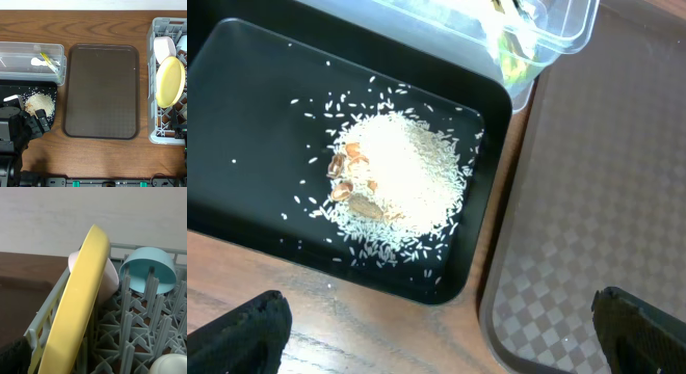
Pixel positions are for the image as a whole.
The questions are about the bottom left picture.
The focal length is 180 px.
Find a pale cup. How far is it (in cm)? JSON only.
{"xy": [178, 372], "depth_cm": 15.2}
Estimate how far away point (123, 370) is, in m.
0.21
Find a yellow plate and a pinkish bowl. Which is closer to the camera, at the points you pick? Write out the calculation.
Yellow plate: pixel (78, 309), depth ≈ 12.0 cm
Pinkish bowl: pixel (109, 275), depth ≈ 33.1 cm
Depths: 12.0 < 33.1
Closer to the camera: yellow plate
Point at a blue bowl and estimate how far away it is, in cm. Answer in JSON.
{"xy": [145, 270], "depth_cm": 40.7}
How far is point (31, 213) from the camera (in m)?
0.54
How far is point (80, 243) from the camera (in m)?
0.58
